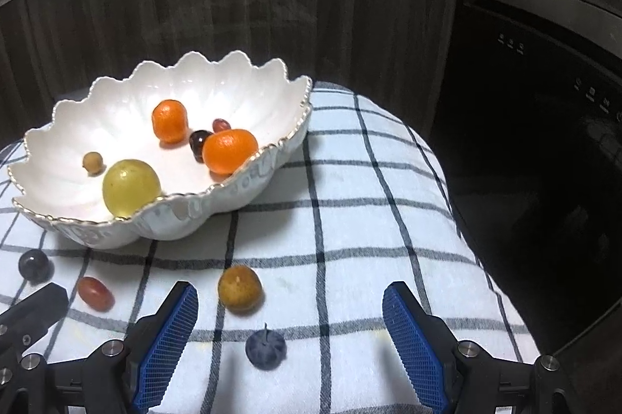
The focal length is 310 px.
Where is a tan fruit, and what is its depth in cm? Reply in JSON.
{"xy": [239, 288], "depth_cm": 16.5}
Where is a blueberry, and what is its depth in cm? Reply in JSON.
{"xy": [265, 349], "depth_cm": 14.6}
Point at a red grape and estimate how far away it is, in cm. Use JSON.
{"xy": [95, 293], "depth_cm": 16.8}
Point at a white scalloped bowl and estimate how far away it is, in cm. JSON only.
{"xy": [49, 135], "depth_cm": 24.9}
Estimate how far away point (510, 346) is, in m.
0.14
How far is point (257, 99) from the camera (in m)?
0.32
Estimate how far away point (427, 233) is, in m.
0.21
